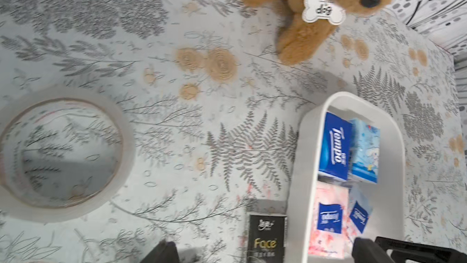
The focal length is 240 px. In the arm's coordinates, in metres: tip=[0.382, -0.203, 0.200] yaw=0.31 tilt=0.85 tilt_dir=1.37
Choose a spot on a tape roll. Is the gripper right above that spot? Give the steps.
Tape roll: at (57, 144)
Going straight down, the gripper lands at: (175, 206)
Offset right in the image: about -0.108 m
Offset up in the image: about 0.056 m
Image right, in the arm's axes = (cos(yaw), sin(yaw)) = (cos(0.31), sin(0.31)) = (0.952, 0.305)
Image up, in the arm's axes = (-sin(yaw), cos(yaw)) = (-0.305, 0.952)
Move = offset right * image right + offset up * image up = -0.108 * (0.952, 0.305) + 0.056 * (-0.305, 0.952) = (-0.120, 0.020) m
New position = tip + move = (0.382, -0.203) + (-0.120, 0.020) = (0.262, -0.183) m
Distance to move = sqrt((-0.120)^2 + 0.020^2) = 0.122 m
Lined up (within 0.02 m)? 0.122 >= 0.02, so no
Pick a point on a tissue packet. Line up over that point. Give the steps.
Tissue packet: at (365, 141)
Going straight down, the gripper lands at: (175, 206)
Offset right in the image: about 0.225 m
Offset up in the image: about 0.072 m
Image right, in the arm's axes = (cos(yaw), sin(yaw)) = (cos(0.31), sin(0.31)) = (0.952, 0.305)
Image up, in the arm's axes = (-sin(yaw), cos(yaw)) = (-0.305, 0.952)
Move = offset right * image right + offset up * image up = 0.225 * (0.952, 0.305) + 0.072 * (-0.305, 0.952) = (0.192, 0.137) m
New position = tip + move = (0.382, -0.203) + (0.192, 0.137) = (0.574, -0.066) m
Distance to move = sqrt(0.192^2 + 0.137^2) = 0.236 m
Lined up already (within 0.02 m)? 0.236 >= 0.02, so no
